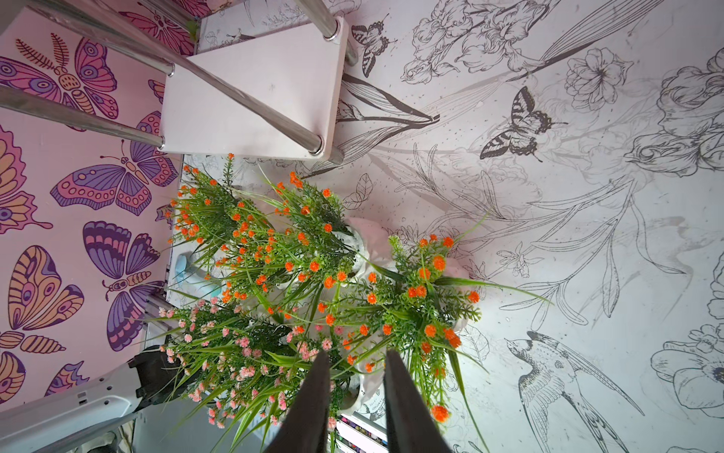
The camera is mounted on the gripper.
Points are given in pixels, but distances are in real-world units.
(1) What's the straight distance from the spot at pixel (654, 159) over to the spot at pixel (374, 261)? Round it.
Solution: 12 in.
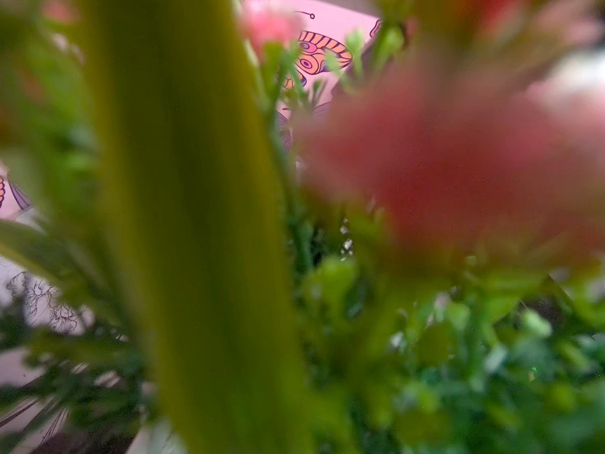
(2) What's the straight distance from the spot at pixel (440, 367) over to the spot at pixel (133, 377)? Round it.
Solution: 3 in.
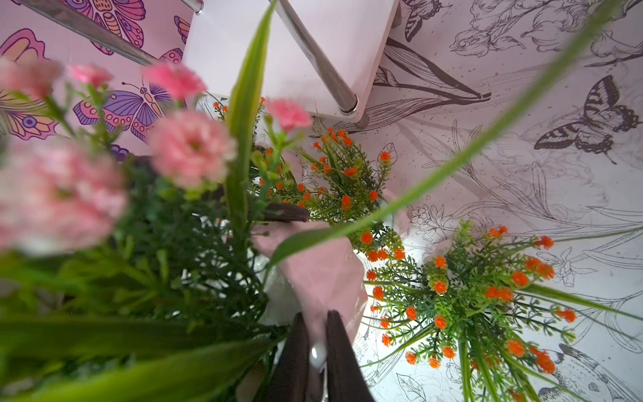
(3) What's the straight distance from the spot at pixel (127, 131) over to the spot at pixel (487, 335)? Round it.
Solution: 31 in.
